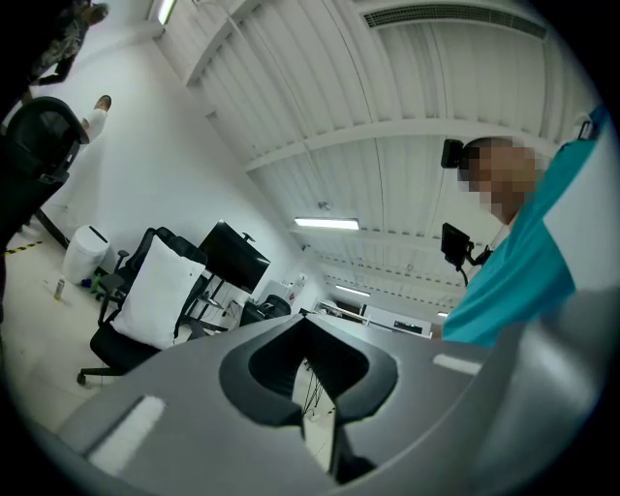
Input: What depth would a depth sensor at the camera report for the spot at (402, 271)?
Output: 10.1 ft
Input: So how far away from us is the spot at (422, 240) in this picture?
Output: 6.6 ft
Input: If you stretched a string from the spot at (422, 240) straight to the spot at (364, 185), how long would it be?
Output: 4.3 ft
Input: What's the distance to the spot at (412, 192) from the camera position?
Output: 5.2 ft
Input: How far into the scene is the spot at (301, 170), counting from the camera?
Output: 7.0 ft
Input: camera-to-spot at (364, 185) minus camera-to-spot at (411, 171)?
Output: 1.6 ft
